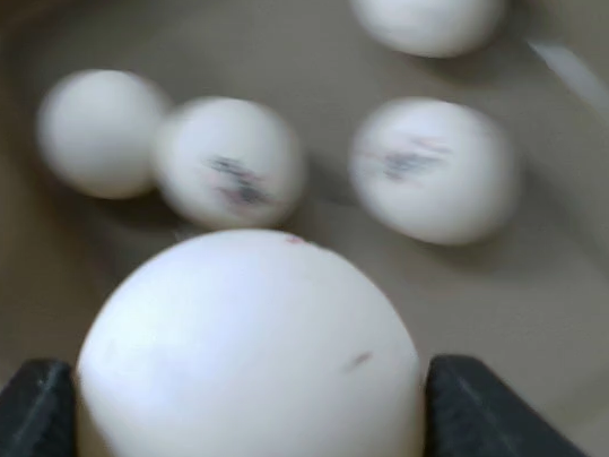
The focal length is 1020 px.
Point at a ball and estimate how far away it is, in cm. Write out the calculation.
Pixel: (251, 397)
Opposite edges: (79, 393), (420, 393)
Apparent span = 420 - 79 = 341 px
Real span ≈ 3.6 cm
Depth = focal length × real span / apparent span = 1020 × 3.6 / 341 = 10.8 cm
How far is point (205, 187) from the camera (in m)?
0.283
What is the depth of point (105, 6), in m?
0.360
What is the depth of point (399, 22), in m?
0.310
